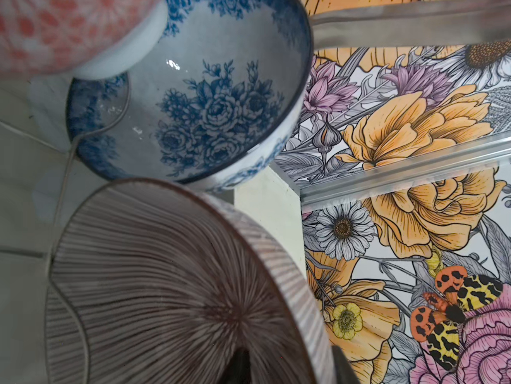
Which way should someone move the pink bowl at (23, 13) so it appears centred left-to-right in the photo, with the camera unchanged? Answer: right
Would the blue flower bowl at (204, 99) be too far away for the gripper fingertips to reach if they can move at most 71 millimeters in a straight line? (yes/no) Answer: yes
Taking the blue flower bowl at (204, 99) as the reference, is the pink bowl at (23, 13) closer or farther from the camera's point of view? Answer: closer
